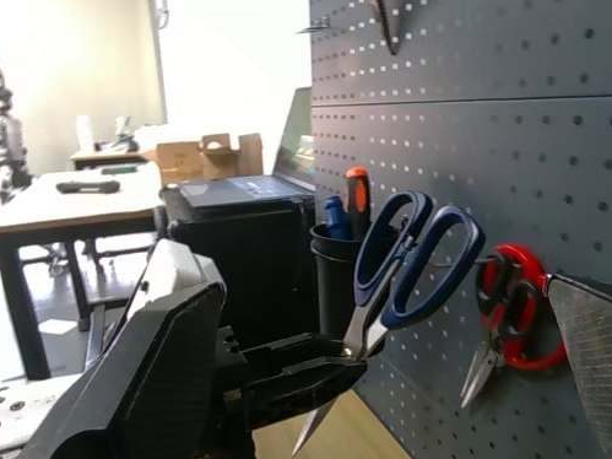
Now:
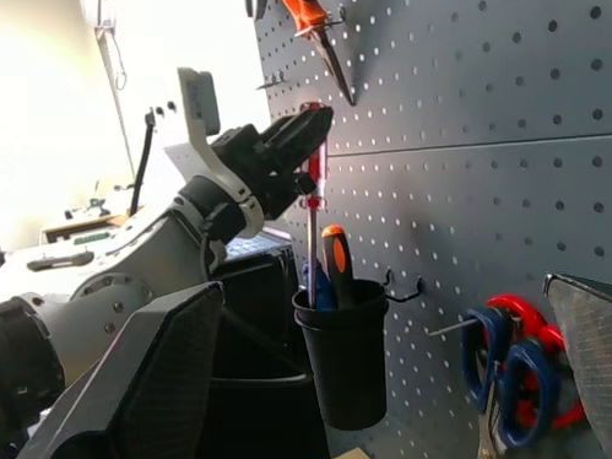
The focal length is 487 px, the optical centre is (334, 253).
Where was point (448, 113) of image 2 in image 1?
[483, 67]
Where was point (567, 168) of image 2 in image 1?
[585, 126]
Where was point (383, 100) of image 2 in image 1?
[423, 50]
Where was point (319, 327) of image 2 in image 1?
[333, 256]
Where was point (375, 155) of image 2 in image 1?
[408, 105]
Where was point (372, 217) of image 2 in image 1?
[396, 166]
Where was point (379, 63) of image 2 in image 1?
[424, 13]
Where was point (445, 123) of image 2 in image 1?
[479, 76]
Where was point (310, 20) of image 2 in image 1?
out of view
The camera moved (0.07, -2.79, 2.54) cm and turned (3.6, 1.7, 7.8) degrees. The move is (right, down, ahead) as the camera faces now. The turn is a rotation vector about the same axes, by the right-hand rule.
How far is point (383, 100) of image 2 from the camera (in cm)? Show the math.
Same point in image 1: (423, 50)
Lens distortion: small
With the camera's turn undone = (423, 50) rotated by (-3.6, -1.7, -7.8) degrees = (381, 77)
Parallax in y = 77 - 100 = -23 px
Pixels from centre = 77 - 253 = -176 px
Depth = (focal length * move down - pixels from centre * move ahead) / parallax = (487 * (-2.79) - (-176) * 2.54) / (-23) = (-1358.73 - (-447.04)) / (-23) = -911.69 / (-23) = 39.6 cm
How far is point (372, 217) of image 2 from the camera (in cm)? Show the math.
Same point in image 1: (396, 166)
Lens distortion: small
With the camera's turn undone = (396, 166) rotated by (-3.6, -1.7, -7.8) degrees = (371, 191)
Parallax in y = 191 - 217 = -26 px
Pixels from centre = 191 - 253 = -62 px
Depth = (focal length * move down - pixels from centre * move ahead) / parallax = (487 * (-2.79) - (-62) * 2.54) / (-26) = (-1358.73 - (-157.48)) / (-26) = -1201.25 / (-26) = 46.2 cm
